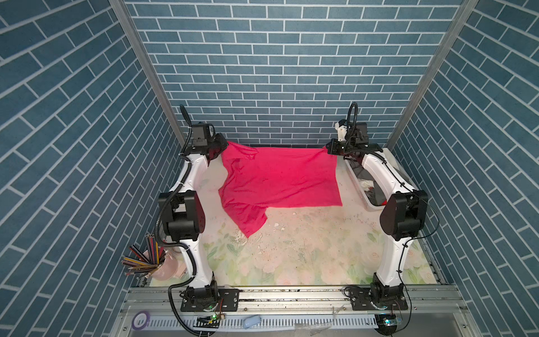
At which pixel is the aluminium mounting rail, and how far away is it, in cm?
(423, 300), 77.0 cm
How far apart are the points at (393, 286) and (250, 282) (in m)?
0.50
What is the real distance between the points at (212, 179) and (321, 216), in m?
0.59
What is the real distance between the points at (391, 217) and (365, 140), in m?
0.30
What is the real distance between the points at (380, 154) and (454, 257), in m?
0.53
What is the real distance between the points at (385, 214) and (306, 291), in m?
0.45
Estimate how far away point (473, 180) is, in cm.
70.8
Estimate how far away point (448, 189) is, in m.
0.82
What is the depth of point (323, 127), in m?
1.10
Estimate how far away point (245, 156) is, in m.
1.01
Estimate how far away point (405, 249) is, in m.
0.59
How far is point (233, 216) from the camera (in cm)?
95.4
